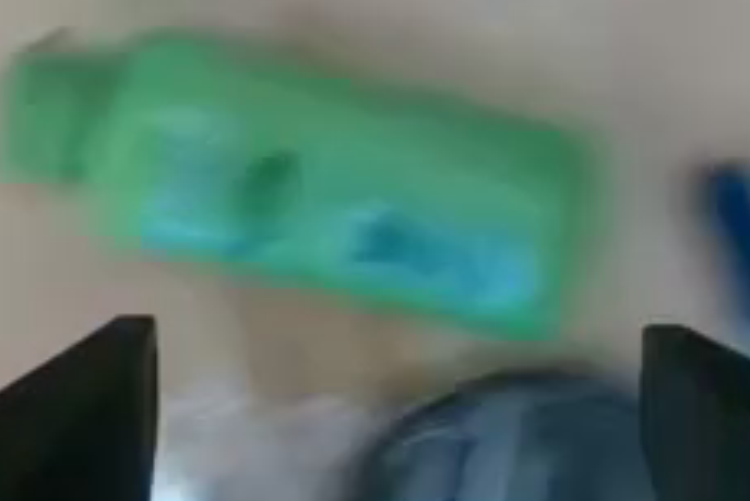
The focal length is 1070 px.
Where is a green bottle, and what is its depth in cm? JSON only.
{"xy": [404, 198], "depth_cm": 17.1}
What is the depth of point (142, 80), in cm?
17.3
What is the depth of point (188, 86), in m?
0.172
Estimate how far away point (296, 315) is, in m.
0.196
